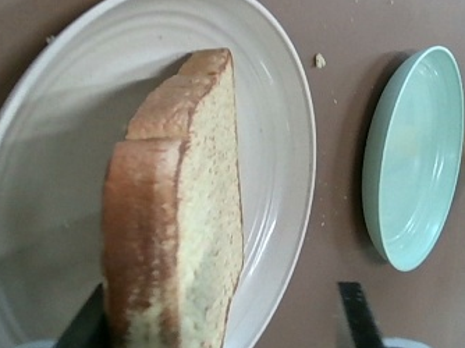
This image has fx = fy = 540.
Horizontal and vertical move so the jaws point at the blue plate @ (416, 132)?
right: 153 mm, up: 4 mm

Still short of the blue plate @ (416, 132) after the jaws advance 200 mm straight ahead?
yes

